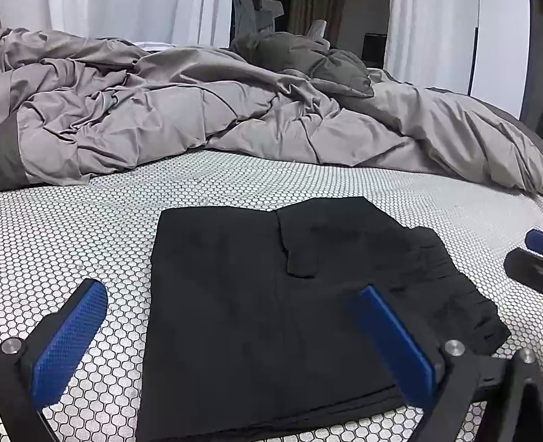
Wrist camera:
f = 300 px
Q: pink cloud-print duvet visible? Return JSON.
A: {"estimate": false}
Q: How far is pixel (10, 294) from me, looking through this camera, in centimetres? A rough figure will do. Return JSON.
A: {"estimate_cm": 23}
